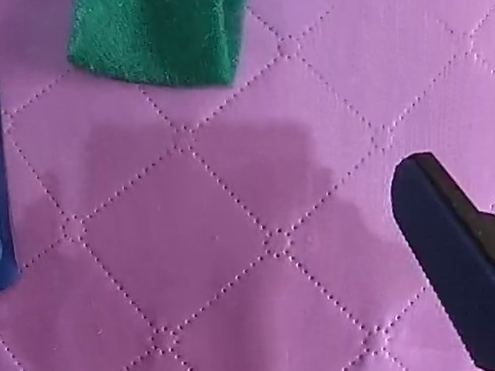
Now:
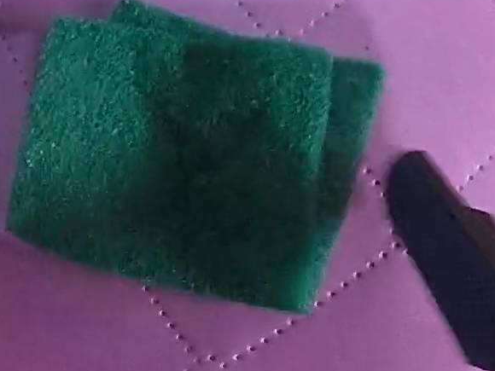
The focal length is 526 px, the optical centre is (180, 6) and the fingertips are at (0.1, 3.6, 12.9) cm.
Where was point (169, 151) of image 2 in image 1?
[149, 12]
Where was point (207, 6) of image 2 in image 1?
out of view
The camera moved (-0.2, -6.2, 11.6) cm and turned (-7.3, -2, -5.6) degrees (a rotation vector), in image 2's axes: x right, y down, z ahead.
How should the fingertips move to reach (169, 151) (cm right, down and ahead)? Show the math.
In image 1: (149, 12)
Lens distortion: small
Corrected for the turn = (149, 12) rotated by (7.3, 2, 5.6) degrees = (170, -57)
Parallax in y = -57 - 151 = -208 px
Pixels from centre = -57 - 6 = -63 px
Depth = (focal length × move down - pixels from centre × move ahead) / parallax = (526 × (-6.2) - (-63) × 11.6) / (-208) = (-3261.2 - (-730.8)) / (-208) = -2530.4 / (-208) = 12.2 cm
Right of the camera = (x - centre x) × depth / focal length = (169 - 180) × 12.2 / 526 = -0.3 cm
Down from the camera = (y - centre y) × depth / focal length = (151 - 6) × 12.2 / 526 = 3.4 cm
From the fingertips = (right, down, depth) - fingertips = (-0.3, 3.4, 12.2) - (0.1, 3.6, 12.9) = (-0.4, -0.2, -0.7) cm
If I closed now, would that point be between the fingertips? yes
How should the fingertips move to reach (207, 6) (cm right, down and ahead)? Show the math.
In image 1: out of view, so can't triangulate
Depth ≈ 14.1 cm
Right of the camera = (x - centre x) × depth / focal length = (207 - 180) × 14.1 / 526 = 0.7 cm
Down from the camera = (y - centre y) × depth / focal length = (6 - 6) × 14.1 / 526 = 0.0 cm
From the fingertips = (right, down, depth) - fingertips = (0.7, 0.0, 14.1) - (0.1, 3.6, 12.9) = (0.6, -3.6, 1.2) cm
If I closed now, would that point be between the fingertips? no
